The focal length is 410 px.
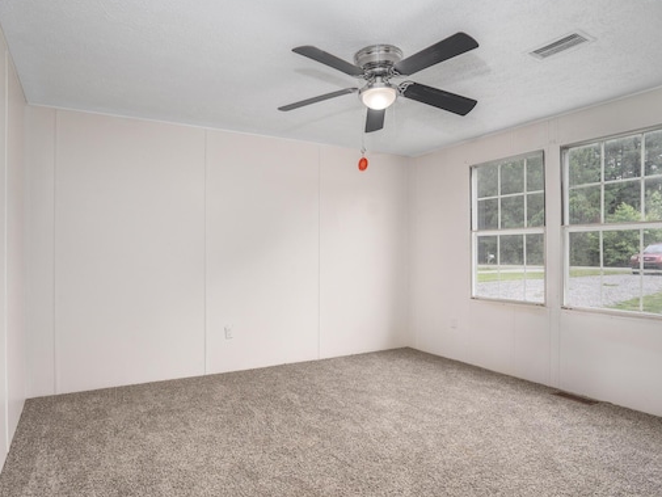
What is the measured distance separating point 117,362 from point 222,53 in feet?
9.09

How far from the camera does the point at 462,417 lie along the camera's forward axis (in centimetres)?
317

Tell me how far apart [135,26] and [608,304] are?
4.09m

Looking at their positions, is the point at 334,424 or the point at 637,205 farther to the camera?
the point at 637,205

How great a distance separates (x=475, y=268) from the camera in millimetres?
4770

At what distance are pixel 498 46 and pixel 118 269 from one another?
3413 mm

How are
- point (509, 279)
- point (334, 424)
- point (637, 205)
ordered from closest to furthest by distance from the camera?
point (334, 424) < point (637, 205) < point (509, 279)

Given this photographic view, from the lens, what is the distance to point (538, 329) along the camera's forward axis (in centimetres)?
410

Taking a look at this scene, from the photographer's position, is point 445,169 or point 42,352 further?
point 445,169

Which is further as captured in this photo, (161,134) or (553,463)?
(161,134)

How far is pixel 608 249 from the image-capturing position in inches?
145

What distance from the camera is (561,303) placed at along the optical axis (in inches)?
155

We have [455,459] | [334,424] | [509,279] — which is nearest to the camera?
[455,459]

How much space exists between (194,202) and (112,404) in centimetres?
196

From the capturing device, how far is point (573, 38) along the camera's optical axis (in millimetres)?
2608

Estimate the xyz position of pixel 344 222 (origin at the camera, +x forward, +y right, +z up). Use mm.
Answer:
(4992, 141, 311)

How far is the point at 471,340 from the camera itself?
4.72 meters

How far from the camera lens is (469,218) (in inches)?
188

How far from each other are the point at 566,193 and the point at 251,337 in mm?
3336

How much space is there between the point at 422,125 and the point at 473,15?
186 cm

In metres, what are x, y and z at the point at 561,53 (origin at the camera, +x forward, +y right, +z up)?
(2.79, 1.45, 1.23)

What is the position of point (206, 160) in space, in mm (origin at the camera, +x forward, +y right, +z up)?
(4086, -1264, 883)

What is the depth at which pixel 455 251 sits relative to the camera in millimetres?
4909
